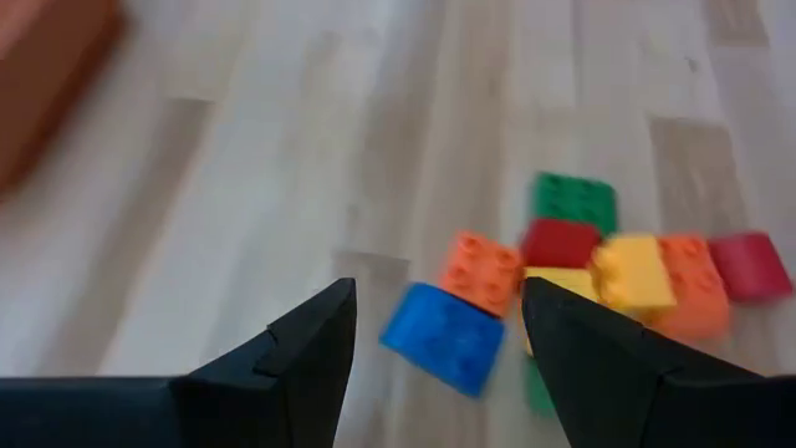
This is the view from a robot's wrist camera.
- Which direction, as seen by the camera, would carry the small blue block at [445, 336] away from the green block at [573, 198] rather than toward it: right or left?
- Left.
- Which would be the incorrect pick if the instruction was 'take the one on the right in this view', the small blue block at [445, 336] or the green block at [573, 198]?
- The small blue block.
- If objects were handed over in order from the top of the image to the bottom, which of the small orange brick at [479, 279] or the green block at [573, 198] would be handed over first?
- The green block.
